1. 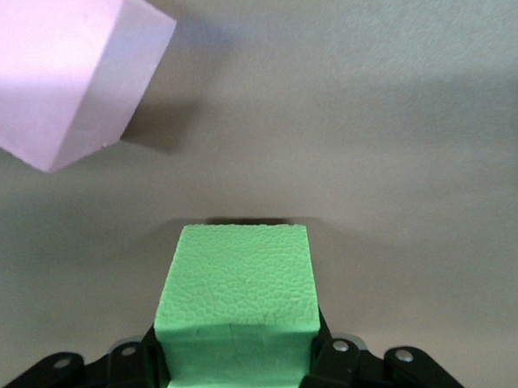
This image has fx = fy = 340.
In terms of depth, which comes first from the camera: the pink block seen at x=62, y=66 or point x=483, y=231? the pink block seen at x=62, y=66
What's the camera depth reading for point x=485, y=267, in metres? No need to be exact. approx. 0.19 m
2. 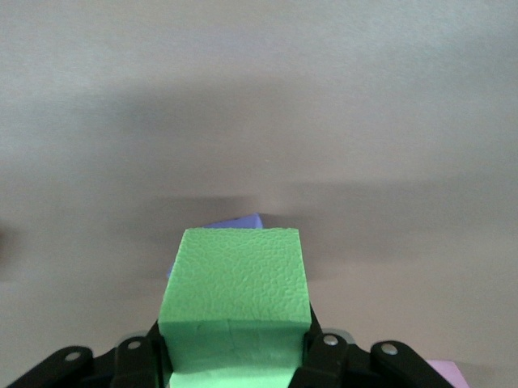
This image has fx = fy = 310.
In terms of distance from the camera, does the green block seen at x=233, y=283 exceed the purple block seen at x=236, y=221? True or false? false
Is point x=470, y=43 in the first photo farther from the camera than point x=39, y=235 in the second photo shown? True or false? false
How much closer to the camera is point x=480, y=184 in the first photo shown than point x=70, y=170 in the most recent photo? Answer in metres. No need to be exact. 0.08 m
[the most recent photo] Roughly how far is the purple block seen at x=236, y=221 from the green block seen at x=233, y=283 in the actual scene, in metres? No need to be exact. approx. 0.13 m
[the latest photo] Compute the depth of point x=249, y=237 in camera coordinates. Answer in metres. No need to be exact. approx. 0.16 m
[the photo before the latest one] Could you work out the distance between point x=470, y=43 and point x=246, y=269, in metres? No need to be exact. approx. 0.14 m
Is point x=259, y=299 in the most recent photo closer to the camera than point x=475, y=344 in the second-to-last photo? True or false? true
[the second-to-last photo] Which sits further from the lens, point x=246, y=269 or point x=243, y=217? point x=243, y=217
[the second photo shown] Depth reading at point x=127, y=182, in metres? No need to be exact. approx. 0.25 m
